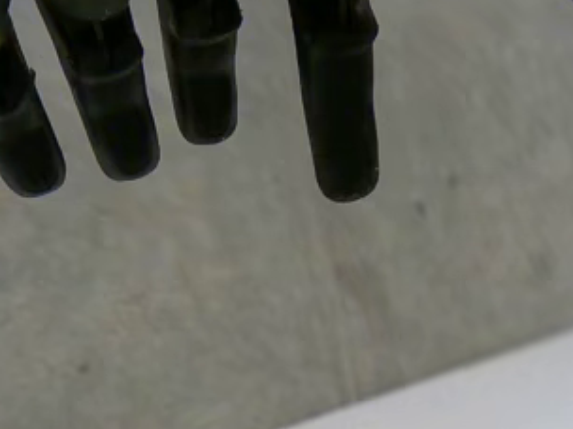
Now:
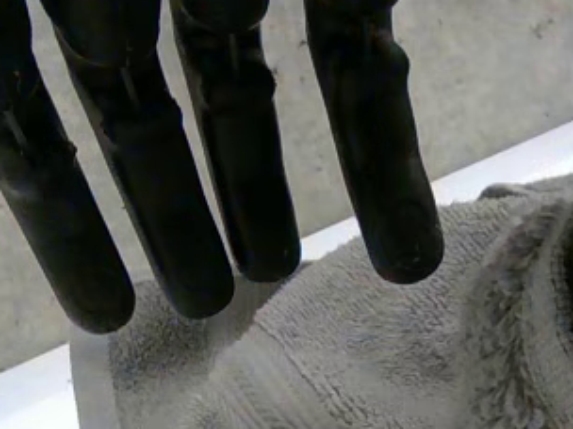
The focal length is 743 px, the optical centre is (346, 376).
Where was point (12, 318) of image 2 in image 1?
out of view
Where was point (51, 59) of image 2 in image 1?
[197, 183]
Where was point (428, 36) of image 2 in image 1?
out of view
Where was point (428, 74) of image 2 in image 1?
out of view
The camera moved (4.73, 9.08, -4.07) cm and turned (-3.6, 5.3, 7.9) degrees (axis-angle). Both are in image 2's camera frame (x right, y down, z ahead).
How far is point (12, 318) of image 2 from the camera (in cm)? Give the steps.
In image 1: out of view, so can't triangulate
Depth ≈ 62.3 cm
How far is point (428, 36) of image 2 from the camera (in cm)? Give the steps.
In image 1: out of view, so can't triangulate
Depth ≈ 74.6 cm
